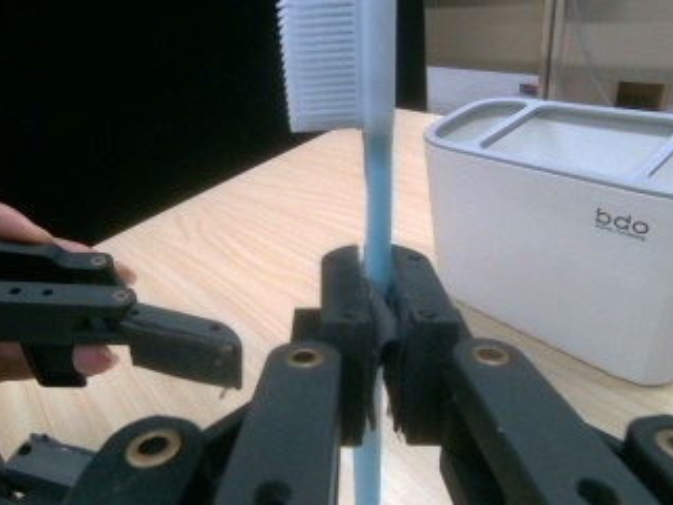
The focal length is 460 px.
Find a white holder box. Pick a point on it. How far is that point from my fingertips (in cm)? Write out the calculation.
Where the fingertips would meet: pixel (365, 287), depth: about 11.2 cm
White holder box: pixel (598, 203), depth: about 18.8 cm
Forward = object depth - fingertip depth = 18.8 - 11.2 = 7.6 cm
Right of the fingertips: about 10.3 cm
Down from the fingertips: about -2.9 cm
Distance = sqrt(forward^2 + right^2 + down^2) = sqrt(7.6^2 + 10.3^2 + (-2.9)^2) = 13.1 cm
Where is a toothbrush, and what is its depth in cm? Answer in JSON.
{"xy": [337, 32], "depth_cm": 8.0}
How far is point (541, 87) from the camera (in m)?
1.67
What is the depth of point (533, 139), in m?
0.26
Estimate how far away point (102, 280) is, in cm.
16.8
